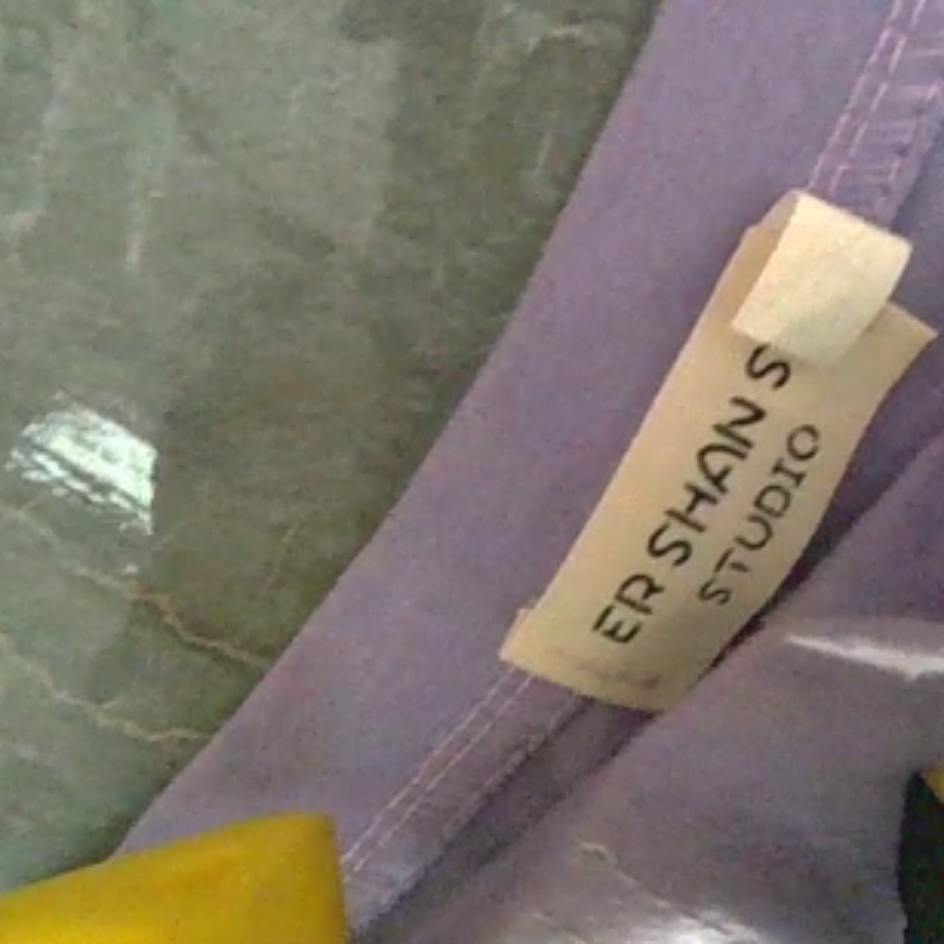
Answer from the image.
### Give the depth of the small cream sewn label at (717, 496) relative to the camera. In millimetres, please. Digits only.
92

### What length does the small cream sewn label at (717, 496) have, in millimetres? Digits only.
43

